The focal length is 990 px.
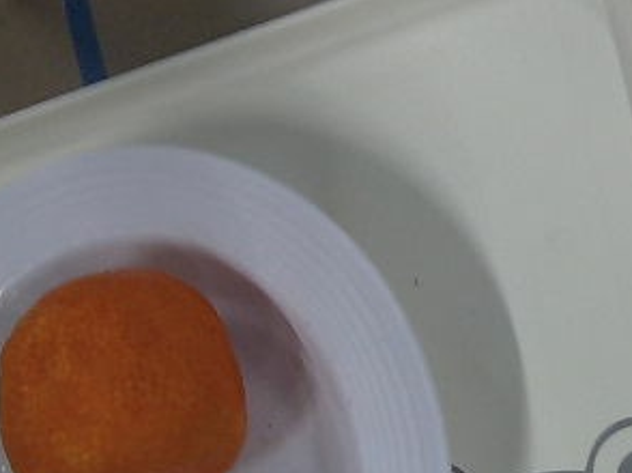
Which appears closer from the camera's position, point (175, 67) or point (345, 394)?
point (345, 394)

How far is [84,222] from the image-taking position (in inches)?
13.62

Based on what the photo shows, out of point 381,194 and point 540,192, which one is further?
point 381,194

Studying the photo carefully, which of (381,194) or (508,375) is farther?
(381,194)

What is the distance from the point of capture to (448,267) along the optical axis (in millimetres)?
313

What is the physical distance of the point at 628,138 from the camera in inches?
11.46

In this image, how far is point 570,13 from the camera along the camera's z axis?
302 millimetres

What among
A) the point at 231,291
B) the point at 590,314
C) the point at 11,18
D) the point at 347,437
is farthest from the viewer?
the point at 11,18

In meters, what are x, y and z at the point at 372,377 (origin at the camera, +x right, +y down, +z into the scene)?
(0.017, 0.043, 0.302)

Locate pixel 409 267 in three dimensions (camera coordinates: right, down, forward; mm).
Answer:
(30, 10, 319)

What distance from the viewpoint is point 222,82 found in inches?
13.97

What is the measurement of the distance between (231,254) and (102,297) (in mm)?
41

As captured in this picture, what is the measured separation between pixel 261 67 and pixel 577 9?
11.0cm

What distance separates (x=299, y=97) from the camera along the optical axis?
34.2 centimetres

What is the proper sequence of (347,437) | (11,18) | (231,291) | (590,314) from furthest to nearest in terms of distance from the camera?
1. (11,18)
2. (231,291)
3. (347,437)
4. (590,314)

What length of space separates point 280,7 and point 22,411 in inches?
6.12

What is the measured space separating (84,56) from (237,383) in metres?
0.142

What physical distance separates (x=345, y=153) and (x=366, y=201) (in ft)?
0.059

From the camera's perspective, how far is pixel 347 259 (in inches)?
12.07

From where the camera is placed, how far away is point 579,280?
29.4 centimetres

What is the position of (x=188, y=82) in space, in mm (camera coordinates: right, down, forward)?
(-44, -54, 360)

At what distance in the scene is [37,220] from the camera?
1.158 ft

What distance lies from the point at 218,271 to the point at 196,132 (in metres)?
0.054
